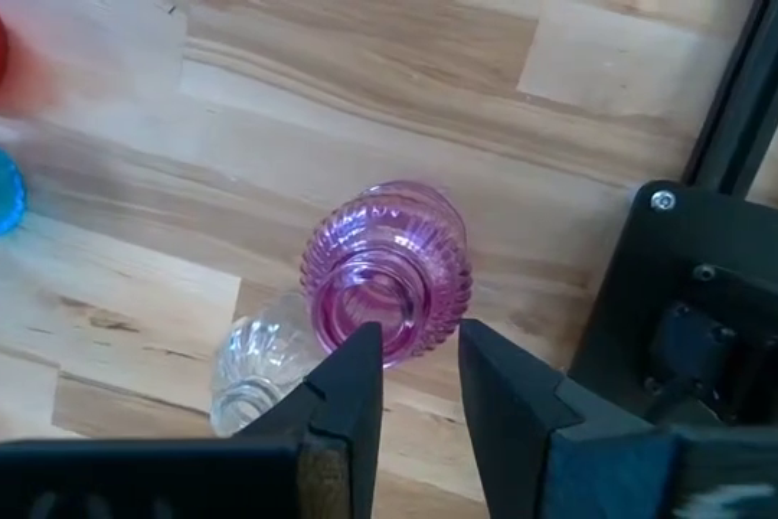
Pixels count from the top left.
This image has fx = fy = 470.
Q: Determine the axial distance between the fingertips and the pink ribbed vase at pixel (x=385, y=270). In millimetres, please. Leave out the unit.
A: 28
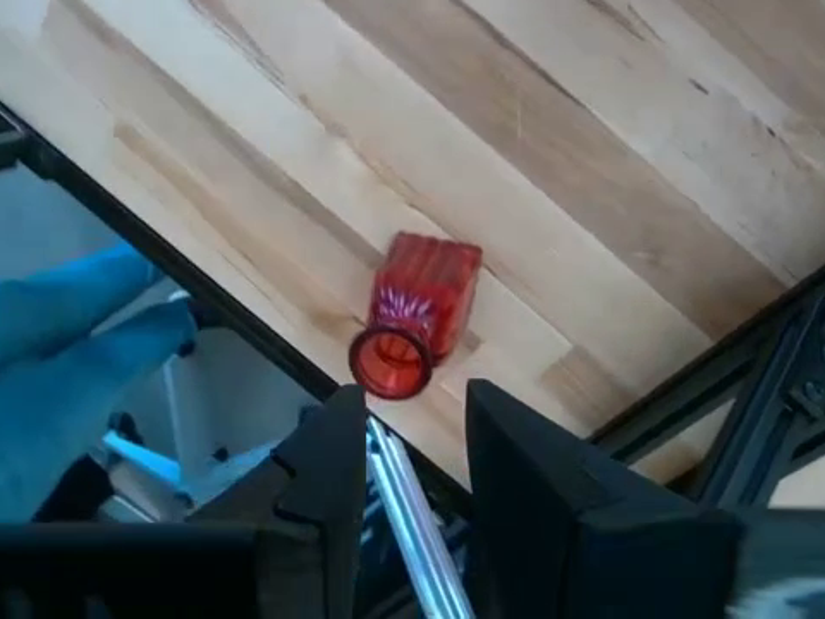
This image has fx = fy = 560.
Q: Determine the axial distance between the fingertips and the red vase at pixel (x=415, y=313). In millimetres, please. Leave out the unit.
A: 148
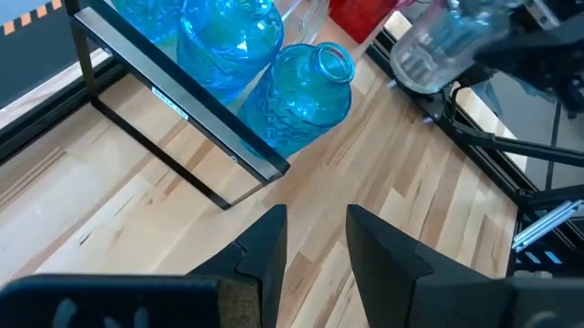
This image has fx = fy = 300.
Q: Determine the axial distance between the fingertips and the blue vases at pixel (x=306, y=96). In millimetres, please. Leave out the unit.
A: 93
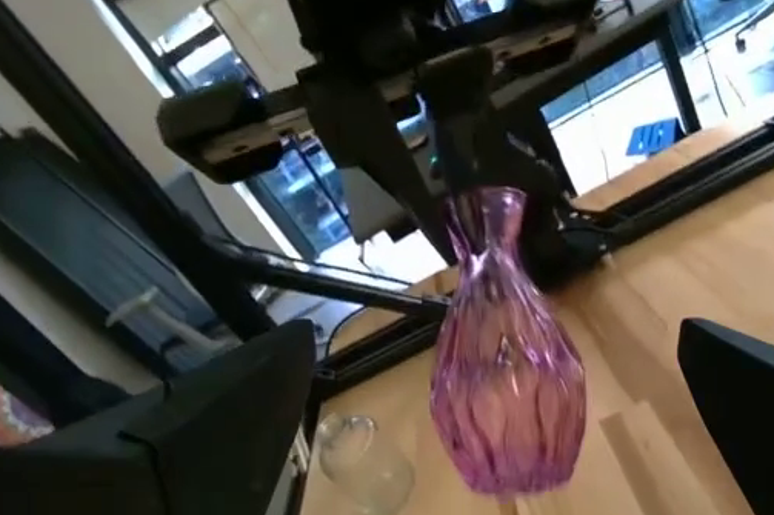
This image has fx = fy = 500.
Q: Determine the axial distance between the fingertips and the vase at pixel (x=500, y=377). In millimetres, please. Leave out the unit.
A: 49
